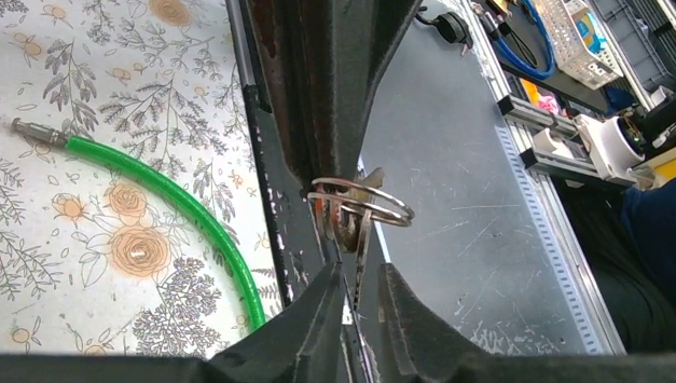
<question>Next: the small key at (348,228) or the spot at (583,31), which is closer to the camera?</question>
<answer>The small key at (348,228)</answer>
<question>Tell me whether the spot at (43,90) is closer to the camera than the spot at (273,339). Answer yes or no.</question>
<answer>No</answer>
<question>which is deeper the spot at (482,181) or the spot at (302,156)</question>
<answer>The spot at (482,181)</answer>
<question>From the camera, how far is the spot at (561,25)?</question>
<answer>Around 122.5 centimetres</answer>
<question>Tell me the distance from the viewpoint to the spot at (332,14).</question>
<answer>Around 8.5 centimetres</answer>
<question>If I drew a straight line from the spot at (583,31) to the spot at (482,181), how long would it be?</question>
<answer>Around 89.7 centimetres</answer>
